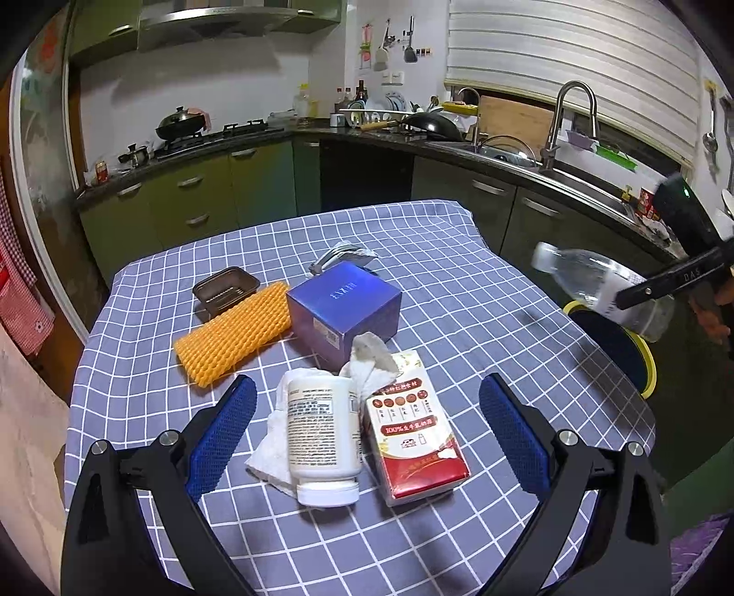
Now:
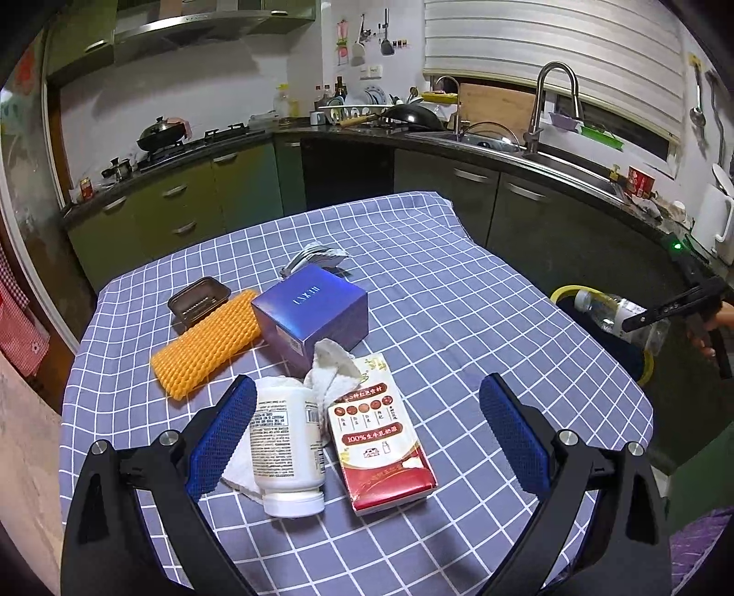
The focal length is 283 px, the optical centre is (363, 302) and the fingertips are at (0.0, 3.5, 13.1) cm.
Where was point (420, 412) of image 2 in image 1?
[447, 409]
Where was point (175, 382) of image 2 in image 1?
[201, 369]
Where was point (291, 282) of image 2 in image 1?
[327, 277]
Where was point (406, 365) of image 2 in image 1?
[434, 364]
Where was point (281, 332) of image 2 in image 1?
[317, 324]
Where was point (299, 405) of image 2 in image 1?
[343, 394]
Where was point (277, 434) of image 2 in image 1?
[321, 422]
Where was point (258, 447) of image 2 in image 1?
[299, 435]
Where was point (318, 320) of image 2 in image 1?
[357, 315]
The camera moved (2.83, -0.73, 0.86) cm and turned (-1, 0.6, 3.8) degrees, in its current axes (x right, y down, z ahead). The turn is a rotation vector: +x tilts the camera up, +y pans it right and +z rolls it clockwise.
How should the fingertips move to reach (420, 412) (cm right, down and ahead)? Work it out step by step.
Same point in image 1: (447, 409)
Lens distortion: too large to triangulate
Estimated depth ≈ 21.6 cm
Right of the camera ≈ 4.6 cm
Down from the camera ≈ 9.1 cm
Offset = (right, down, depth) - fingertips = (4.6, 9.1, 21.6) - (0.0, 3.5, 13.1) = (4.6, 5.6, 8.5) cm
Would closing now pinch that exact spot? no
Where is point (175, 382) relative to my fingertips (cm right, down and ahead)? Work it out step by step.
Same point in image 1: (201, 369)
Lens distortion: too large to triangulate
Estimated depth ≈ 20.6 cm
Right of the camera ≈ -17.0 cm
Down from the camera ≈ 7.3 cm
Offset = (right, down, depth) - fingertips = (-17.0, 7.3, 20.6) - (0.0, 3.5, 13.1) = (-17.0, 3.8, 7.5) cm
Would closing now pinch that exact spot? no
